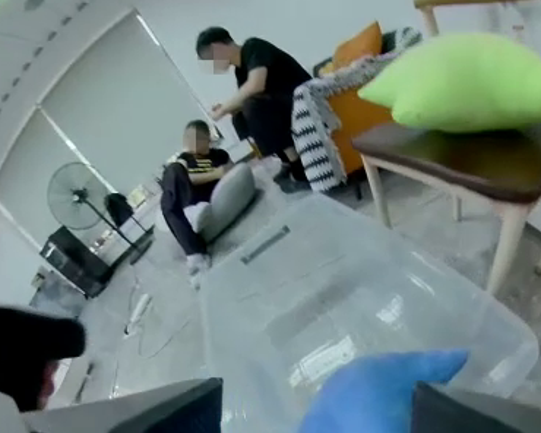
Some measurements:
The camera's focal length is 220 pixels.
**Which has the larger depth value, point <451, 168> or point <277, 315>?**
point <277, 315>

**How far off is the wooden chair at <505, 164> from point <277, 315> in cm? A rough figure will do.**
around 74 cm

**Pick the nearer of point <186, 354> and the wooden chair at <505, 164>.**
the wooden chair at <505, 164>

**How far is point <132, 166> located from point <186, 354> in cm? A rough figure will do.**
around 297 cm

**What is the Euclidean distance between point <111, 255> and point <176, 193> in cm? A rough figure will do.**
around 280 cm

**What's the depth to point <376, 199> in cm? A rough figure will do.**
around 53 cm

